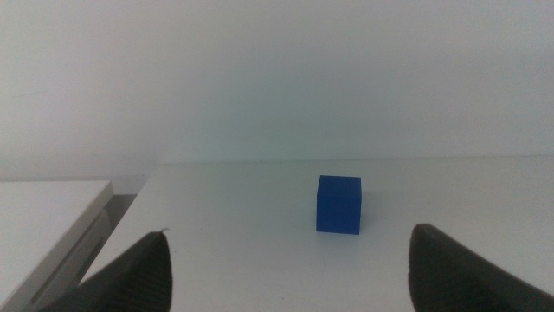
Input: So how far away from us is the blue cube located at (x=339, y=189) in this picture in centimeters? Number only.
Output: 45.7
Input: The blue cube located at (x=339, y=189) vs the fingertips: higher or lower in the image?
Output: higher
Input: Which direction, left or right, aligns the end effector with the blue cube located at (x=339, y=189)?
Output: right
